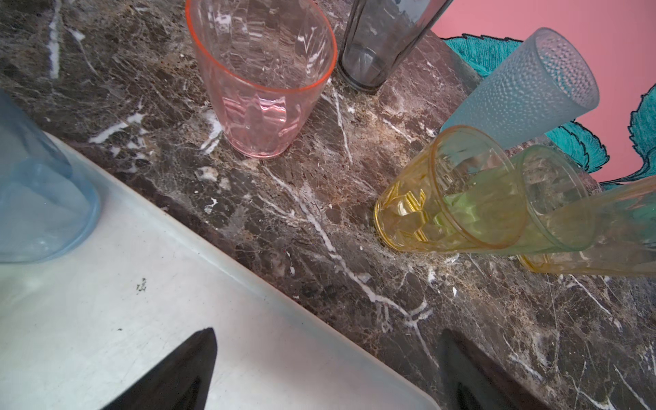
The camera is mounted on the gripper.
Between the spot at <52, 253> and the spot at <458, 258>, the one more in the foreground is the spot at <52, 253>.
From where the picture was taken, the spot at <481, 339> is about 0.231 m away.
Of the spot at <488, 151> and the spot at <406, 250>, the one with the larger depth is the spot at <406, 250>.
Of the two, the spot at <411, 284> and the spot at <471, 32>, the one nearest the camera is the spot at <411, 284>.
